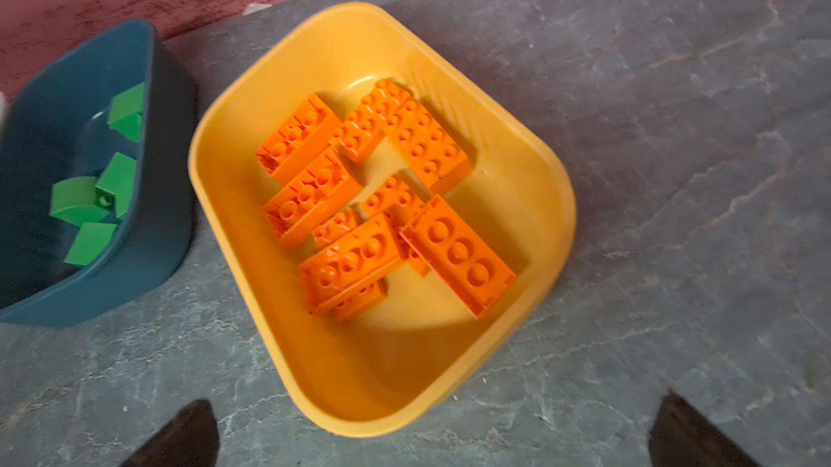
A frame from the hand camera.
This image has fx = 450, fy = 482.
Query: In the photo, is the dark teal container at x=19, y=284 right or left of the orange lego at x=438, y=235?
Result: Left
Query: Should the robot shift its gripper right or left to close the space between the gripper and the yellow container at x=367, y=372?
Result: Left
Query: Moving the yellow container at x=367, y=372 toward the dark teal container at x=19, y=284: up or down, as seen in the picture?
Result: Up
